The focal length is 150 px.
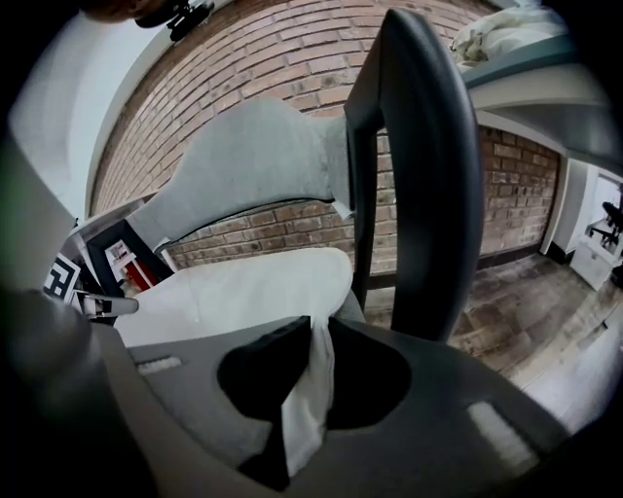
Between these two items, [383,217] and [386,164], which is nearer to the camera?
[386,164]

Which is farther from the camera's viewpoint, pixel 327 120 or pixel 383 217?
pixel 383 217

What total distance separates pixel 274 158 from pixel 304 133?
8.7 cm

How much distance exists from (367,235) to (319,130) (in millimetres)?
152

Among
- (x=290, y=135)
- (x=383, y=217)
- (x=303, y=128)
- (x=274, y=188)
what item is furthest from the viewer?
(x=383, y=217)

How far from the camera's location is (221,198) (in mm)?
317

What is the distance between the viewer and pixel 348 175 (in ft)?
0.458

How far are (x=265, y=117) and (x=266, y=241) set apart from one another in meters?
0.481

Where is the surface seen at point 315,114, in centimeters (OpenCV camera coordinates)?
(0.6, -40.8, 36.8)

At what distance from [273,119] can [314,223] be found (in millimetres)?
376

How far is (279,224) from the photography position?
22.90 inches

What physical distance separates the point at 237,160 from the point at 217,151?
6.3cm

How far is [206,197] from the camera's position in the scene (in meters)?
0.309

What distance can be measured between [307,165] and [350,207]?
0.118m

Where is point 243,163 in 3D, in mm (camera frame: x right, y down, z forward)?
(-157, -182, 287)

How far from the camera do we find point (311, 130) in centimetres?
18.5

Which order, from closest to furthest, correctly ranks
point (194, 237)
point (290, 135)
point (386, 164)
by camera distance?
point (290, 135)
point (386, 164)
point (194, 237)

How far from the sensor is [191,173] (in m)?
0.282

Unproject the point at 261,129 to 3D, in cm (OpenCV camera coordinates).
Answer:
(-11.0, -24.1, 25.1)

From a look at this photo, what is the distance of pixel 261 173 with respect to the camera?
0.287m

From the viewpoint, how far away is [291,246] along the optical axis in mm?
632

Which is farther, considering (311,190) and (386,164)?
(386,164)

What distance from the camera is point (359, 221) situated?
151mm
